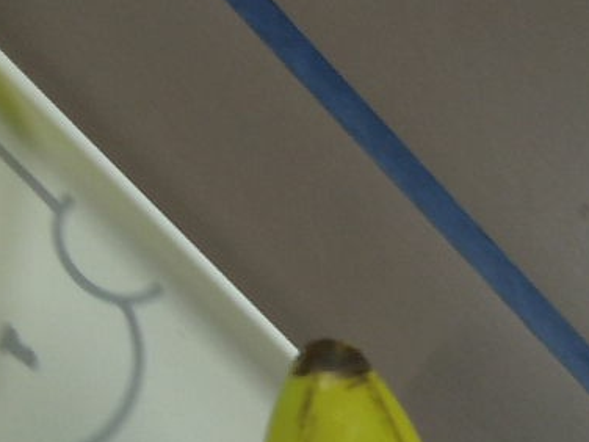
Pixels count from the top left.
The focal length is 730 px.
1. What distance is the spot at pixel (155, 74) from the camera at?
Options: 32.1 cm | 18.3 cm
18.3 cm
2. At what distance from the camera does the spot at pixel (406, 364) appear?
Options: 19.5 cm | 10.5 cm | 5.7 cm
19.5 cm
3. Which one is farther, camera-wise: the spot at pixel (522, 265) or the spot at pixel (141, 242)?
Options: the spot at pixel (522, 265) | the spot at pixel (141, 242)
the spot at pixel (522, 265)
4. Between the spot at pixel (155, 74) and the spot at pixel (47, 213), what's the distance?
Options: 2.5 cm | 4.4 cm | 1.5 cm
4.4 cm
